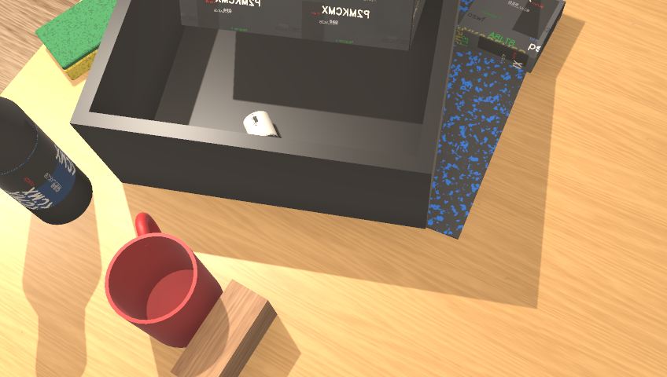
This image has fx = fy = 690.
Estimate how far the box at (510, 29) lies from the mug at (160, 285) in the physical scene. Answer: The distance is about 16.4 inches.
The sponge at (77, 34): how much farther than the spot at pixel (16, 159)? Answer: The sponge at (77, 34) sits 6.6 inches further back.
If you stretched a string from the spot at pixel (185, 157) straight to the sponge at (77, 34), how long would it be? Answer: Close to 9.4 inches.
